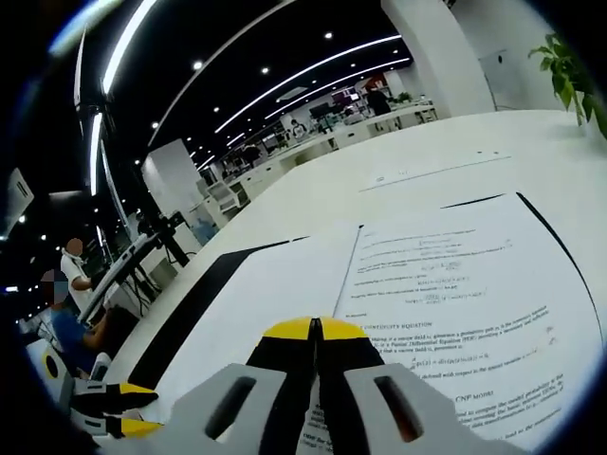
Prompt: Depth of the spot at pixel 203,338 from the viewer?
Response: 6.7 inches or so.

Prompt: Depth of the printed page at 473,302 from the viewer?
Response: 3.2 inches or so.

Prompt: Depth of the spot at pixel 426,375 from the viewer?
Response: 2.6 inches or so.

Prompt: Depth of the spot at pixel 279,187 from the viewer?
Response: 27.6 inches or so.

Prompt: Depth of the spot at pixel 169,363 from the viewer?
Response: 6.0 inches or so.

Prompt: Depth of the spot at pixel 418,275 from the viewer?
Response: 4.8 inches or so.

